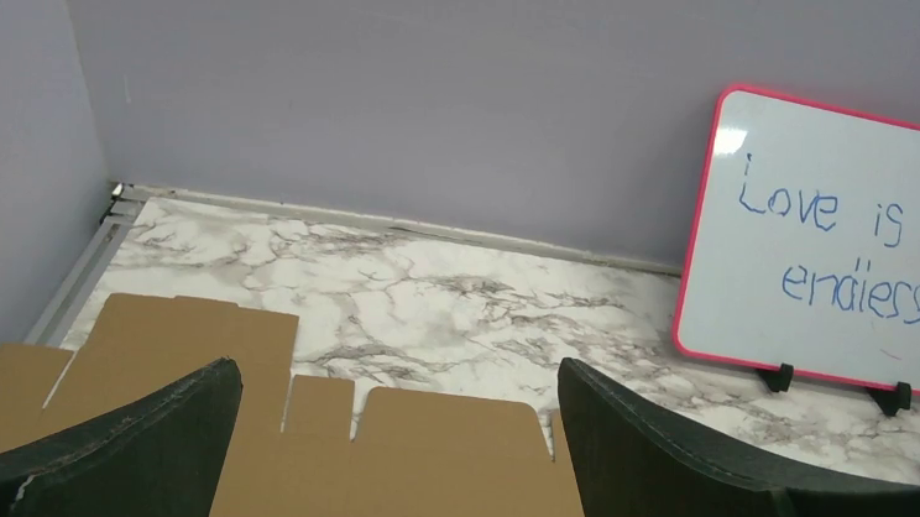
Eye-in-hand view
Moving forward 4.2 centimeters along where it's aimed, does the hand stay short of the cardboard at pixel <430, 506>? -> yes
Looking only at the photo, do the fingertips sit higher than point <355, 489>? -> yes
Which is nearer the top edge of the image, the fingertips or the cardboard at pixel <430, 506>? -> the fingertips
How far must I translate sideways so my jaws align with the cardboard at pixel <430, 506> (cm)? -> right 1.4 centimeters
